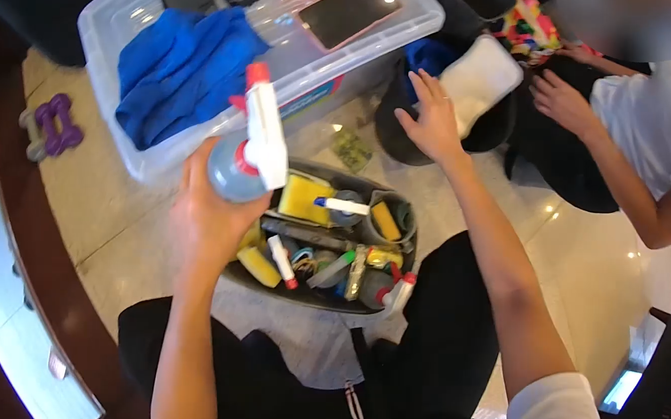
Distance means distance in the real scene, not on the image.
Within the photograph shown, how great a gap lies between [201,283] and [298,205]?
304mm

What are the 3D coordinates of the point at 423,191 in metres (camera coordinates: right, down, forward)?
(0.214, -0.042, 0.728)

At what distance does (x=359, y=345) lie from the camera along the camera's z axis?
1.688ft

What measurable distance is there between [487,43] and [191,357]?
25.67 inches

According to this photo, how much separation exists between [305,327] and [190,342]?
0.428 meters

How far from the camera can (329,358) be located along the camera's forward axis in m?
0.658

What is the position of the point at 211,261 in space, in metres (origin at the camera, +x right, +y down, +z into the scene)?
(-0.118, 0.050, 0.277)

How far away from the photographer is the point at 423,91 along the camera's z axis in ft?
1.415

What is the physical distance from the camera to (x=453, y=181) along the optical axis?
401 mm

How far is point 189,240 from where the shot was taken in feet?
0.895

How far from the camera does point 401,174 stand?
0.721 meters

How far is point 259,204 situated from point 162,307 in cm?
17.5

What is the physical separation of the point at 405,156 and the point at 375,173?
3.32 inches

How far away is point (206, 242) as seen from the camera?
0.276 m

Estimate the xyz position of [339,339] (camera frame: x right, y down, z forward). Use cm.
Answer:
(1.1, 30.1, 66.9)

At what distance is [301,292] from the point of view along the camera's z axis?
0.558 m

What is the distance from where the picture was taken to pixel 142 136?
32.1 centimetres
